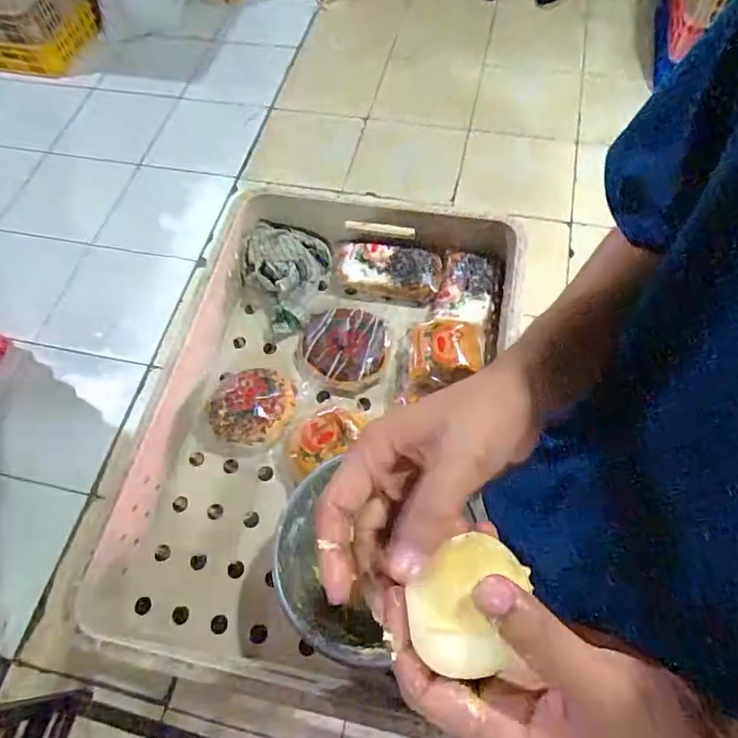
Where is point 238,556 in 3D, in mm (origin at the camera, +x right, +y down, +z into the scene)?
(-154, 221, 601)

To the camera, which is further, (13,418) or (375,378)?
(13,418)

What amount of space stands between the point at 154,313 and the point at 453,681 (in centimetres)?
181.8

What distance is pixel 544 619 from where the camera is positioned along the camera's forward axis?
0.20 m

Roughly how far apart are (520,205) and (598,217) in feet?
1.21

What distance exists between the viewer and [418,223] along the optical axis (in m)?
0.73

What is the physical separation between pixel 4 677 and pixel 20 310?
1.12m

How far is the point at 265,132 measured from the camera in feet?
6.84

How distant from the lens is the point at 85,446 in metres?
1.48

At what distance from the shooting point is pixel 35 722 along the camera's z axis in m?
1.05

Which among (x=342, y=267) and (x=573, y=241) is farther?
(x=573, y=241)

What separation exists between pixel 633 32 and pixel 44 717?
97.90 inches

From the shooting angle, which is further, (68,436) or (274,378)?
(68,436)

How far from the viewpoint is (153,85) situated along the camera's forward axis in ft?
7.25

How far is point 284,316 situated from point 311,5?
2329 mm

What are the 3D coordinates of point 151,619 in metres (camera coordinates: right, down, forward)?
(-0.248, 0.285, 0.583)

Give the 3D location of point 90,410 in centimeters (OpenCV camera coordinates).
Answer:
(-82.8, 12.4, 152.3)

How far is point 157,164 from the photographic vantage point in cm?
202.1

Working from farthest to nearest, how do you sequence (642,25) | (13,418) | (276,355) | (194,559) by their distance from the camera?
(642,25) > (13,418) > (276,355) > (194,559)

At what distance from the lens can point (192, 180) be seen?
2.10m

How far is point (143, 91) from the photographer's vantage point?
2202 mm

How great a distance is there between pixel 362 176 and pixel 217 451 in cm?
153.0

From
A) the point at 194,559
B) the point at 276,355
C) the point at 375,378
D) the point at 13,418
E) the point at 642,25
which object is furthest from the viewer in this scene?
the point at 642,25
